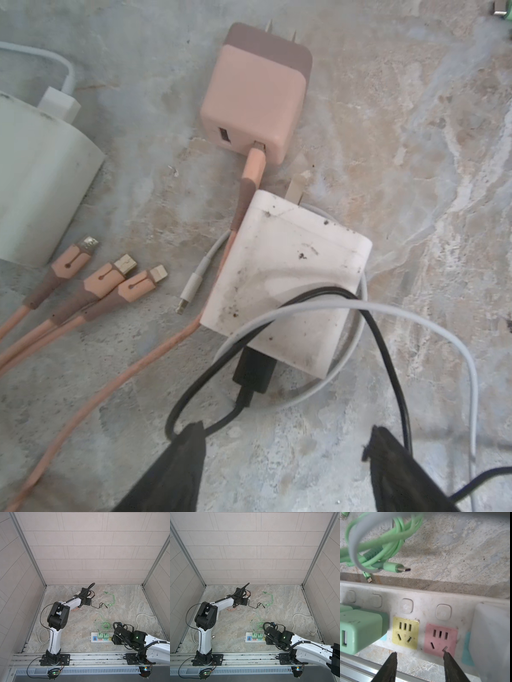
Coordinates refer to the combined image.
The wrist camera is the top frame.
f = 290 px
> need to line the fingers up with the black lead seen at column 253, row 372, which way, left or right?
left
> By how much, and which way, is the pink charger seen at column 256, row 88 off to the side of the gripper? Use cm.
left by 1.2 cm
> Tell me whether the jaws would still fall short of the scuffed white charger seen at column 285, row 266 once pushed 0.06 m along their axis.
no
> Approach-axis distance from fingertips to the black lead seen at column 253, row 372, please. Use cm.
around 2.8 cm
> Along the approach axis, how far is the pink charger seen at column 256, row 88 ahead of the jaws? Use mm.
around 88 mm
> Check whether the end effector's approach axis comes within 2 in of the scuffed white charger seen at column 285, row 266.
yes
